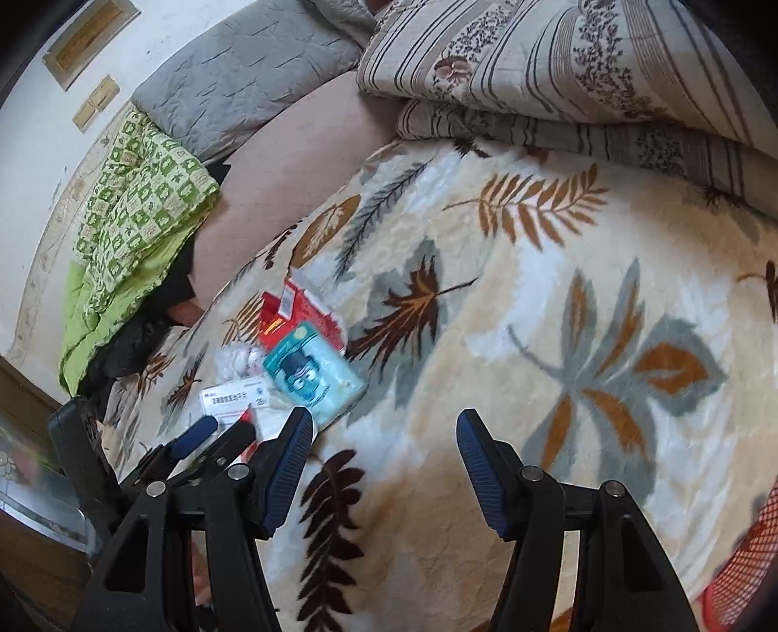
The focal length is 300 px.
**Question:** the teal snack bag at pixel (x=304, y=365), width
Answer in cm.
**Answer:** approx. 5.1 cm

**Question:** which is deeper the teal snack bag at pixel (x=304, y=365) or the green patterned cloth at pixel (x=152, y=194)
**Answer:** the green patterned cloth

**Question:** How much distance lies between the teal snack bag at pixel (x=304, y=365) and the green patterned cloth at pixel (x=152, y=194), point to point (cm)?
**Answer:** approx. 55.4 cm

